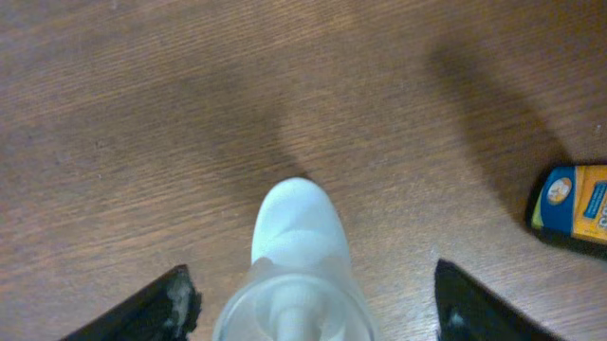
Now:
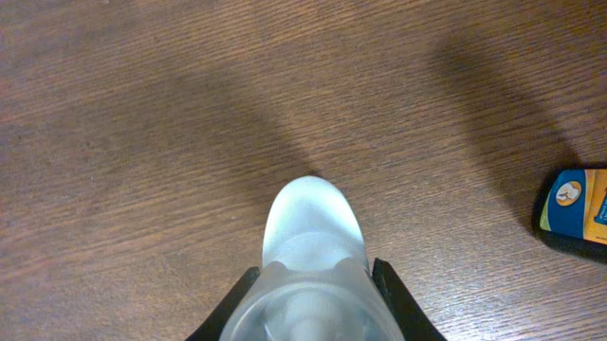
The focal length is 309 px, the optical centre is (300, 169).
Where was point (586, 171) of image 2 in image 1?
[576, 168]
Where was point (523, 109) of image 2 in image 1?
[516, 109]
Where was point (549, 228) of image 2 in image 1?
[542, 224]
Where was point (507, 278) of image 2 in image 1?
[502, 273]
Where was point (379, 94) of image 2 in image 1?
[377, 94]
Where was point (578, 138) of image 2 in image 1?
[569, 137]
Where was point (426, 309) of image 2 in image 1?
[423, 302]
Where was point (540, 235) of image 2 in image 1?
[533, 230]
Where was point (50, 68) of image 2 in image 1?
[60, 71]
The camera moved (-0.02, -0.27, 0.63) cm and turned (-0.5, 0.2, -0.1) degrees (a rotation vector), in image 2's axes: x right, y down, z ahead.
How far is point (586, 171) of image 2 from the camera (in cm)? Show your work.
In image 1: (576, 168)
Lens distortion: small
With the camera's turn undone = (576, 168) rotated by (0.5, -0.2, 0.1) degrees = (574, 166)
Shift in x = 574 − 586 = -12 px
Pixels from centre = 574 − 300 = 274 px
Depth = (focal length × move right − pixels from centre × move ahead) / shift = (309 × (-0.02) − 274 × 0.63) / (-12) = (-6.18 − 172.62) / (-12) = -178.8 / (-12) = 14.9 cm
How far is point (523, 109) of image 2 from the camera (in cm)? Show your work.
In image 1: (516, 109)
Lens distortion: small
With the camera's turn undone = (516, 109) rotated by (0.5, -0.2, 0.1) degrees = (515, 107)
Shift in x = 515 − 523 = -8 px, too small to triangulate
Depth ≈ 18.1 cm
